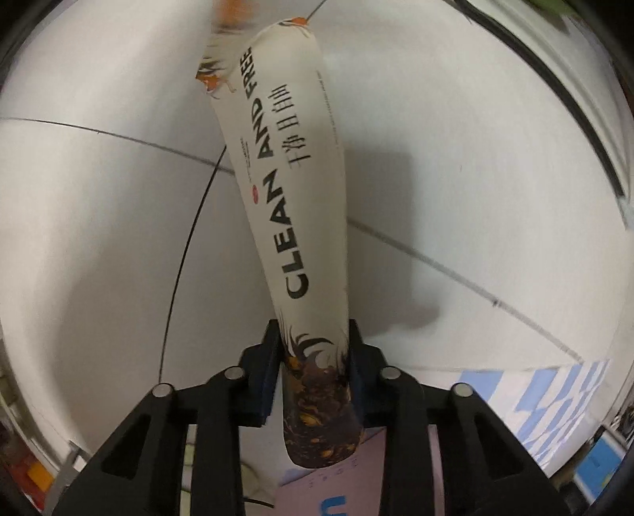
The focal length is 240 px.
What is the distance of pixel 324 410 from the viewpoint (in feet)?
0.31

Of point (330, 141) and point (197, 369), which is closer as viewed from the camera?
point (330, 141)

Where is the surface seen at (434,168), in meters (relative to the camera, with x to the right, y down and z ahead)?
(0.069, -0.057, 0.122)

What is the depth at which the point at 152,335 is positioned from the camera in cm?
14.6

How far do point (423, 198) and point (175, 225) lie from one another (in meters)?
0.15

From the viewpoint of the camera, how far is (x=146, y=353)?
14.9 centimetres

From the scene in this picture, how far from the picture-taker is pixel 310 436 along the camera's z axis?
9.8cm

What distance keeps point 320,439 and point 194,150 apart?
0.18m

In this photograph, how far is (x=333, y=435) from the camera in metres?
0.10

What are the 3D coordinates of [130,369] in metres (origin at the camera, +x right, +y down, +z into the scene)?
(-0.162, 0.091, 0.154)

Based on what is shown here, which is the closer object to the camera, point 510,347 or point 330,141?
point 330,141

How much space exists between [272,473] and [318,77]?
0.881 ft

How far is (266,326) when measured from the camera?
0.14 metres

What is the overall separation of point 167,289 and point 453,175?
19.5 centimetres

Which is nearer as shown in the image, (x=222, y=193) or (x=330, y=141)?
(x=330, y=141)

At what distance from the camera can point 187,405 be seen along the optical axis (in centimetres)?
6.5

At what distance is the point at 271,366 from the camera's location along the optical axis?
0.278 ft

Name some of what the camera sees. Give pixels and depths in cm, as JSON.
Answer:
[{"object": "long white packet", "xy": [293, 191], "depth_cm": 7.7}]
